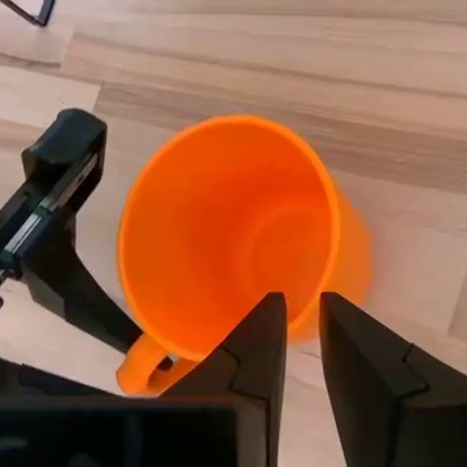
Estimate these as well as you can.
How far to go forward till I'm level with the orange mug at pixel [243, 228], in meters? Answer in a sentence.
Along the gripper's pointing direction, the orange mug at pixel [243, 228] lies ahead of the fingertips by 0.116 meters.
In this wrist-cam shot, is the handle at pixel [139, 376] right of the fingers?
No
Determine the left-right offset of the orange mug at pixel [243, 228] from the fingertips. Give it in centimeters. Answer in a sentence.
The sideways correction needed to align the end effector with the orange mug at pixel [243, 228] is 2.4 centimeters to the left.
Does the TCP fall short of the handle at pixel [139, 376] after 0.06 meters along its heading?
No
